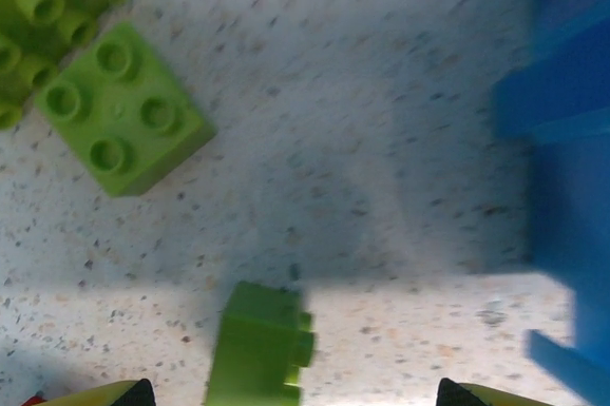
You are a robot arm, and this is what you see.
Tell me, which is farther from the gripper's fingertips: the blue tray at (574, 212) or the yellow-green lego at (260, 359)? Format: JSON
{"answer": "blue tray"}
In this photo, is the gripper on the right or the left side of the green brick at (121, 111)? Format: JSON
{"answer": "right"}
After the gripper moves 2.7 cm in its pointing direction, are the fingertips short of the point level with the green brick at (121, 111)? Format: JSON
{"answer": true}
Going by the picture alone, is the yellow-green lego at (260, 359) up or down from the green brick at (121, 111)? One word. Format: JSON
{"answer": "down"}
